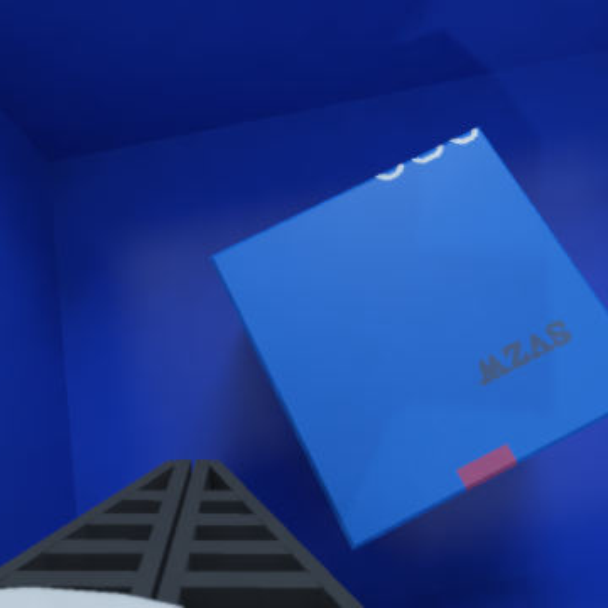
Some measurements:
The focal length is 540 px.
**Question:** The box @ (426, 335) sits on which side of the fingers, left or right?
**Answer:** Right.

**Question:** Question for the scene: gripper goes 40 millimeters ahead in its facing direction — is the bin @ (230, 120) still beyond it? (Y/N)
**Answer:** Y.

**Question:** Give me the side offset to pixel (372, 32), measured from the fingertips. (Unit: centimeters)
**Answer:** 4.3 centimeters to the right.

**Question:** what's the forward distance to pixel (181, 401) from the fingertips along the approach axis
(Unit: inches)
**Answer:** 2.1 inches.

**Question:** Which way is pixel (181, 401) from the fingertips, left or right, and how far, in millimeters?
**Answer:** 12 millimeters to the left.

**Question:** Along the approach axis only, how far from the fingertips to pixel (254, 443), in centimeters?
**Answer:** 4.7 centimeters.

